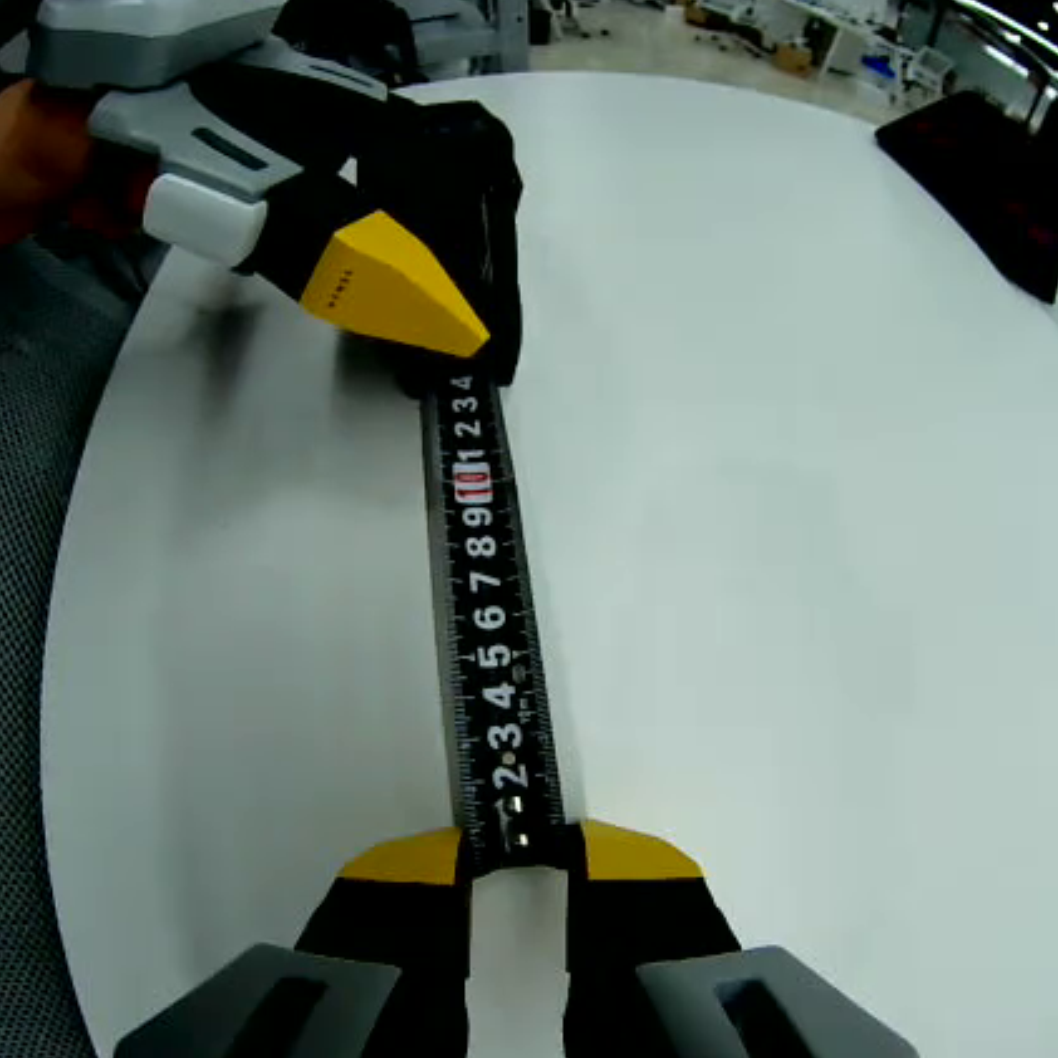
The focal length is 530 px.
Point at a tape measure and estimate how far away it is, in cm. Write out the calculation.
Position in the image: (496, 694)
Edge pixels: (442, 629), (534, 617)
Size in the image = √((534 - 442)² + (629 - 617)²) = 93 px
Actual size ≈ 2.2 cm
Depth = focal length · actual size / size in the image = 530 · 2.2 / 93 = 12.5 cm
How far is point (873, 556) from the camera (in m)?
0.15
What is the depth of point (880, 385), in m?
0.18
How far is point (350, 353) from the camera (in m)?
0.19
